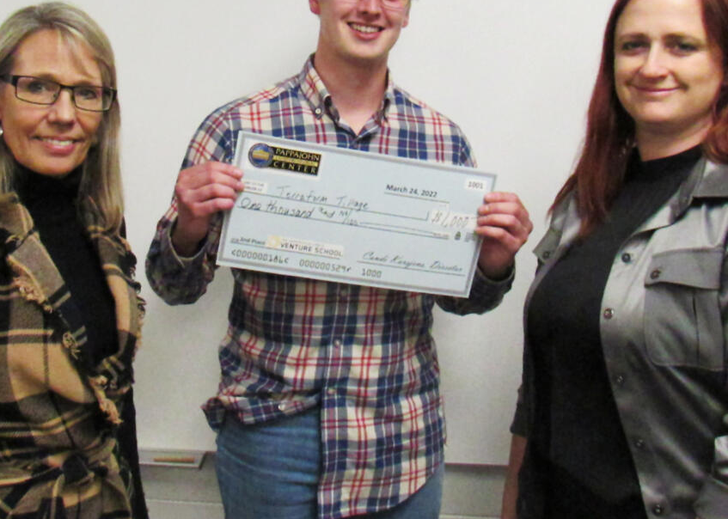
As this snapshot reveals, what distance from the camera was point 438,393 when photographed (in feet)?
4.20

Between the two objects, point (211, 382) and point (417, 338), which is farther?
point (211, 382)

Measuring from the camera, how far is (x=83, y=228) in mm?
1085

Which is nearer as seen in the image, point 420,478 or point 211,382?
point 420,478

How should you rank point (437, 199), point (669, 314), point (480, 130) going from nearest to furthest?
point (669, 314)
point (437, 199)
point (480, 130)

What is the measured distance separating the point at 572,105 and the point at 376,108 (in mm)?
566

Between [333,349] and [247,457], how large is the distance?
0.85 feet

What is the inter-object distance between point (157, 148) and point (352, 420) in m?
0.85

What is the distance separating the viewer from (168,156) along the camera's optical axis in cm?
155

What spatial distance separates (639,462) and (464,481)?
31.7 inches

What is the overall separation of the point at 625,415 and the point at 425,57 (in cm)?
93

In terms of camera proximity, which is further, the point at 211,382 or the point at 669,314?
the point at 211,382

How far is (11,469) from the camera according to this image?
3.08 feet

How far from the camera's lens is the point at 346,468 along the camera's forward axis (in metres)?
1.15

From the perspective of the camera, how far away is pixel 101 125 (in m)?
1.07

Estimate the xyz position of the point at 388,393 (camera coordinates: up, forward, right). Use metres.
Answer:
(-0.25, 1.19, 0.04)

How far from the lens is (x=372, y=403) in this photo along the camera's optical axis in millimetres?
1168

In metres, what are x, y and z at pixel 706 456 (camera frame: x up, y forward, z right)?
(-0.28, 0.94, 0.49)

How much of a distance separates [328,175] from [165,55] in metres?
0.70

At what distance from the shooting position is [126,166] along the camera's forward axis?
1.55 metres

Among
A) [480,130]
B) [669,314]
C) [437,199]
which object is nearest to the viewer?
[669,314]

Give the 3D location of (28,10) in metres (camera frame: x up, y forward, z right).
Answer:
(0.39, 0.97, -0.53)

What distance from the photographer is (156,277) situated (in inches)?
45.8
